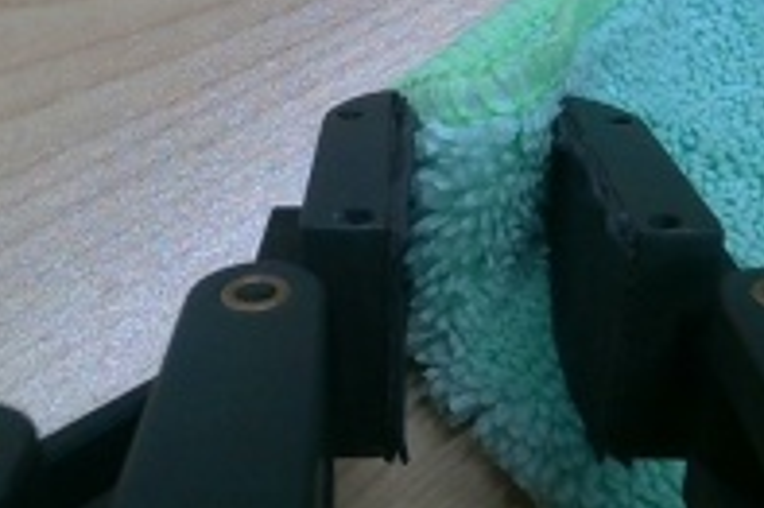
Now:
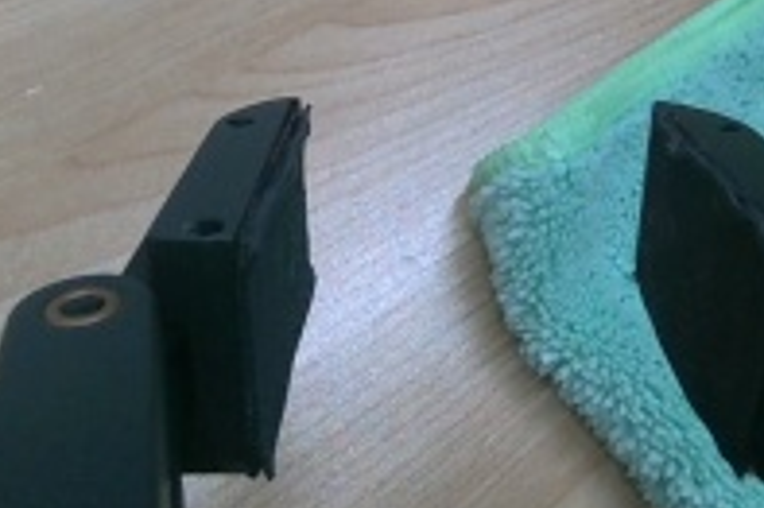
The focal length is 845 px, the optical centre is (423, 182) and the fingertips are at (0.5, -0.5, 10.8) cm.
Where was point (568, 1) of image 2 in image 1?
out of view
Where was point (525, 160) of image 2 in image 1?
[454, 109]
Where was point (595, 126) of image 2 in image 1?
[567, 40]
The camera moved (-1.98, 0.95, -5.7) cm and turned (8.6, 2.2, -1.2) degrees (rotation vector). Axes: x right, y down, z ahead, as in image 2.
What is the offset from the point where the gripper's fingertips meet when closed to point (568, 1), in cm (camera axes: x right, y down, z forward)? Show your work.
In image 1: out of view, so can't triangulate
Depth ≈ 20.4 cm
Right of the camera = (x - centre x) * depth / focal length = (568 - 423) * 20.4 / 845 = 3.5 cm
Down from the camera = (y - centre y) * depth / focal length = (1 - 182) * 20.4 / 845 = -4.4 cm
From the fingertips = (right, down, depth) - fingertips = (3.5, -4.4, 20.4) - (0.5, -0.5, 10.8) = (3.0, -3.9, 9.6) cm
If I closed now, would that point be between the fingertips? no
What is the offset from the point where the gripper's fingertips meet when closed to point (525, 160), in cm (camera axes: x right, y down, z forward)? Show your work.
In image 1: (454, 109)
Lens distortion: small
With the camera's turn undone = (454, 109) rotated by (-8.6, -2.2, 1.2) degrees = (422, 236)
Shift in x = 422 - 525 = -103 px
Pixels from centre = 422 - 423 = -1 px
Depth = (focal length * move right - pixels from centre * move ahead) / shift = (845 * (-1.98) - (-1) * (-5.7)) / (-103) = (-1673.1 - 5.7) / (-103) = -1678.8 / (-103) = 16.3 cm
Right of the camera = (x - centre x) * depth / focal length = (525 - 423) * 16.3 / 845 = 2.0 cm
Down from the camera = (y - centre y) * depth / focal length = (160 - 182) * 16.3 / 845 = -0.4 cm
From the fingertips = (right, down, depth) - fingertips = (2.0, -0.4, 16.3) - (0.5, -0.5, 10.8) = (1.5, 0.1, 5.5) cm
If I closed now, would that point be between the fingertips? no
